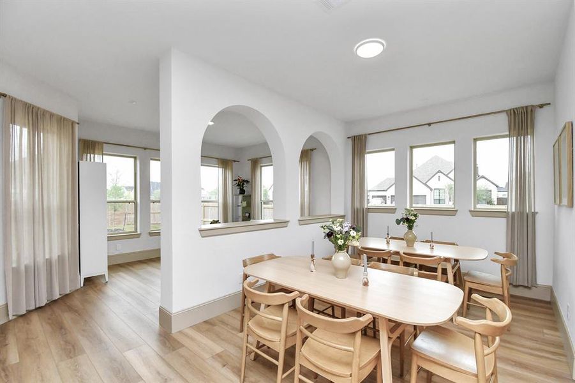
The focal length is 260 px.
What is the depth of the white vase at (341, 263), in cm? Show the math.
Opposite edges: (341, 250), (341, 278)
Physical size ≈ 24.3 cm
Size in the image = 278 - 250 = 28 px
Depth = focal length * physical size / size in the image = 260 * 24.3 / 28 = 225.6 cm
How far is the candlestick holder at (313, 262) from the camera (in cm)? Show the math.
Opposite edges: (312, 253), (312, 272)
Physical size ≈ 18.2 cm
Size in the image = 272 - 253 = 19 px
Depth = focal length * physical size / size in the image = 260 * 18.2 / 19 = 249.1 cm
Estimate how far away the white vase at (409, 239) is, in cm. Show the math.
Opposite edges: (410, 229), (410, 247)
Physical size ≈ 24.9 cm
Size in the image = 247 - 229 = 18 px
Depth = focal length * physical size / size in the image = 260 * 24.9 / 18 = 359.7 cm
